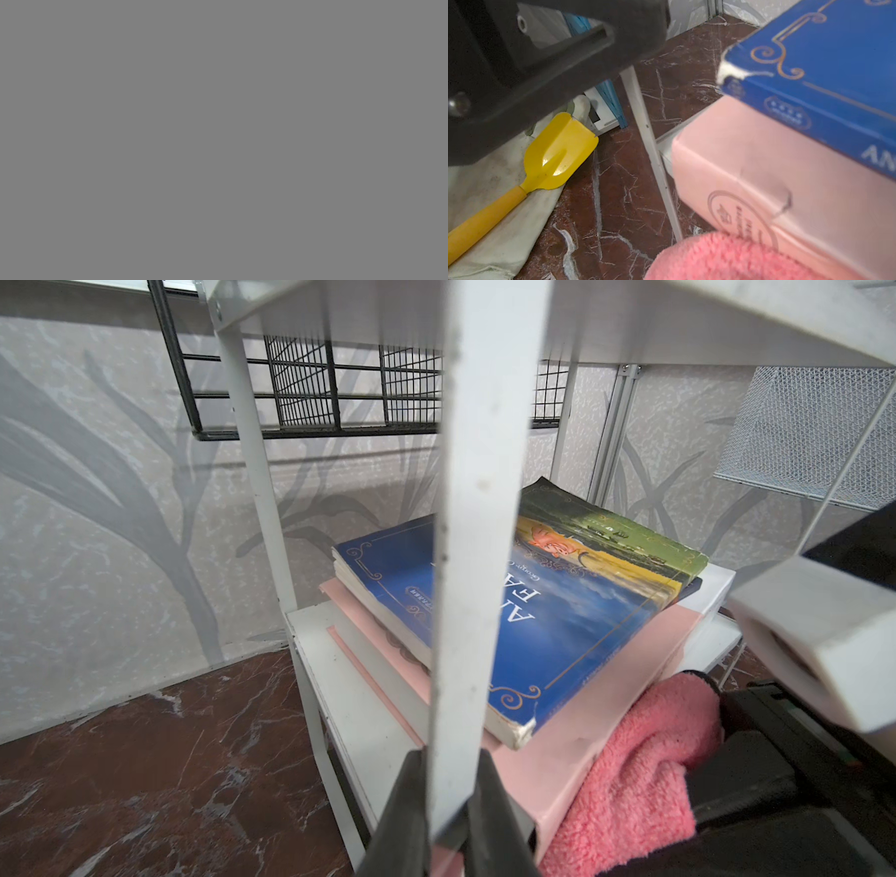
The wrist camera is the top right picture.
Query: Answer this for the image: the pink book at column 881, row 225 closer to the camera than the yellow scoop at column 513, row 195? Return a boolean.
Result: True
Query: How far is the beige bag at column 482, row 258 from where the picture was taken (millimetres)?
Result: Roughly 332 mm from the viewpoint.
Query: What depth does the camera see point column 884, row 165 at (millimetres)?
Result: I'd say 63 mm.
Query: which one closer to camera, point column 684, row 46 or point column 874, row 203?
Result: It's point column 874, row 203.
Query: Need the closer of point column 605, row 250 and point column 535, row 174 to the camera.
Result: Point column 605, row 250 is nearer the lens.
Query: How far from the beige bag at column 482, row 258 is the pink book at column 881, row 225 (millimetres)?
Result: roughly 375 mm
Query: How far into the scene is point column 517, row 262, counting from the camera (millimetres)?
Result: 318 mm from the camera.
